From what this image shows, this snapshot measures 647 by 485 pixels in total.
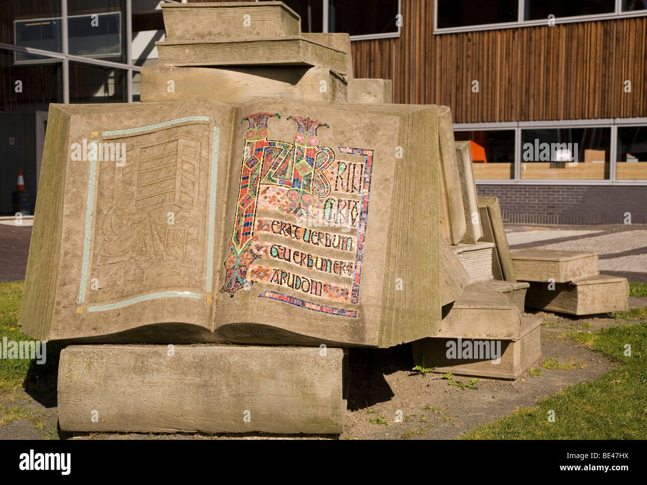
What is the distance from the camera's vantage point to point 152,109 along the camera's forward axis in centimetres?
376

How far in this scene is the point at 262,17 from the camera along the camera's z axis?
4227 mm

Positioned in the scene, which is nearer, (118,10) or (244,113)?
(244,113)

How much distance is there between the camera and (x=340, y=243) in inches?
132

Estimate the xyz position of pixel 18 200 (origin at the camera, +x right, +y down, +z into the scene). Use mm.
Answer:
(-6615, -917, 15034)

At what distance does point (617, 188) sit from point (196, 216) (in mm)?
13778

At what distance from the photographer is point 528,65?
15.6 m

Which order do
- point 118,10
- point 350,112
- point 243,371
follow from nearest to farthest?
point 243,371
point 350,112
point 118,10

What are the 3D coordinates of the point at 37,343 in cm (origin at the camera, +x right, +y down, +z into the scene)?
(-216, 77, 526)

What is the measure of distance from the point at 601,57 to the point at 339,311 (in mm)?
13926

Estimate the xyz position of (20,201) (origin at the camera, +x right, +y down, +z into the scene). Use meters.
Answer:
(-6.55, -0.89, 15.00)

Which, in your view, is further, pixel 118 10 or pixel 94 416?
pixel 118 10

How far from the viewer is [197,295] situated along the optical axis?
3223 mm

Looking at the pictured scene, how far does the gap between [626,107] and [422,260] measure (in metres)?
13.2

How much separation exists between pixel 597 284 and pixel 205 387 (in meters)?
4.41

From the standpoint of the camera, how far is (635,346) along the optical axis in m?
5.22

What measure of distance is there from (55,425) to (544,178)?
14.0 metres

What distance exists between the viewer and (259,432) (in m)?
3.24

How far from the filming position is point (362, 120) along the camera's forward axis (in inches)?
146

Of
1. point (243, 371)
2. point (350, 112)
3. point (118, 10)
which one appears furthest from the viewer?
point (118, 10)

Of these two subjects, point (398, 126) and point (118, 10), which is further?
point (118, 10)

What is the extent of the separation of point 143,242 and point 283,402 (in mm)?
1038
